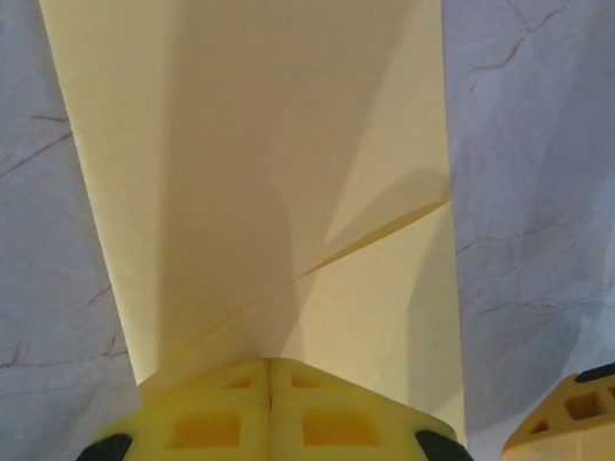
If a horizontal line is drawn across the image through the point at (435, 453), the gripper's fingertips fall above it.
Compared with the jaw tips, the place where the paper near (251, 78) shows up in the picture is higher.
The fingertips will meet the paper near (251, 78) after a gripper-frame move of 0.4 cm to the left, 5.7 cm up and 2.3 cm forward.
